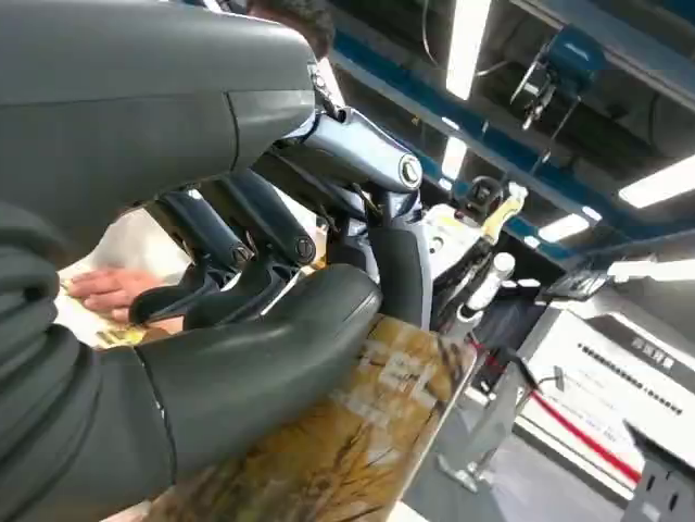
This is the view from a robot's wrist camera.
What's the depth of the surface at (568,185) in this frame (centimetres)? Tell me briefly.
Answer:
Close to 388 cm.
what is the distance from camera to the surface at (477,126) minus the distance to the surface at (447,248)
In centimetres, please. Tell me briefly.
Answer:
Close to 198 cm.
Any idea how far the surface at (477,126) is from the surface at (79,291) (centimetres)? Tell me briefly.
Answer:
It's about 391 cm.
What's the spatial distance between the surface at (589,53) and the surface at (92,308) (centimetres)? Tell me briefly.
Answer:
Best guess: 210 cm.
Work out which of the surface at (589,53) and the surface at (92,308) is closer to the camera. Tell me briefly.
Answer:
It's the surface at (92,308).
Where along the depth axis is the surface at (79,291), counting from the camera (centimetres)? Tell me briefly.
Answer:
Roughly 63 cm from the viewpoint.
Quick check: how far is the surface at (441,285) from the surface at (568,185) (centimetres)? Tell me briefly.
Answer:
That's roughly 242 cm.
Check: the surface at (441,285) nearer than 400 cm to camera? Write 1 for yes and 0 for no.
Answer:
1
